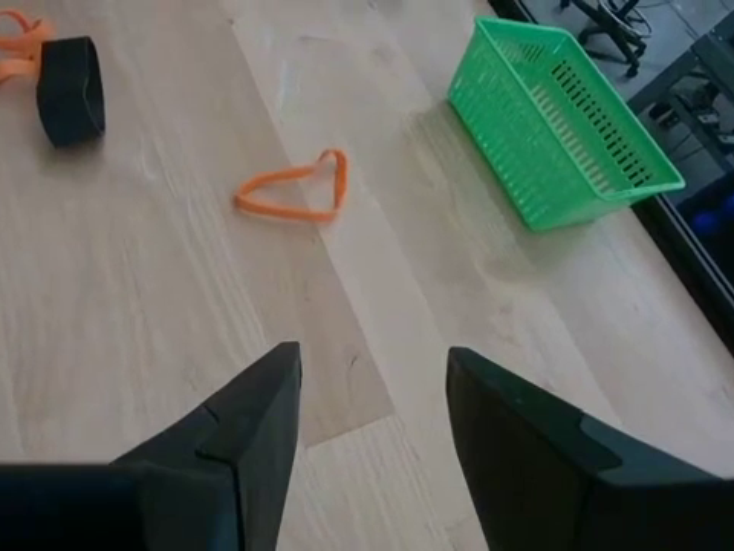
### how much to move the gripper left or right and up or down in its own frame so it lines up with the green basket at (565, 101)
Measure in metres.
The alignment correction needed for the green basket at (565, 101) in the tool frame is 0.173 m to the right and 0.049 m up.

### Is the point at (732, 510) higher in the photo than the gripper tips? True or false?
False.

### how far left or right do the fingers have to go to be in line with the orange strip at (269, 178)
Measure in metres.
I need to move sideways to line up with the orange strip at (269, 178), and the move is 0.043 m to the left.

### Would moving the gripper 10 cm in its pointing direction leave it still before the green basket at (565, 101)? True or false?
True

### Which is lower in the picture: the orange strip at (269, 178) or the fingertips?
In the picture, the fingertips appear lower than the orange strip at (269, 178).

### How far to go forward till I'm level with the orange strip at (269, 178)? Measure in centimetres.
The along-axis distance from the fingertips to the orange strip at (269, 178) works out to 16.2 cm.

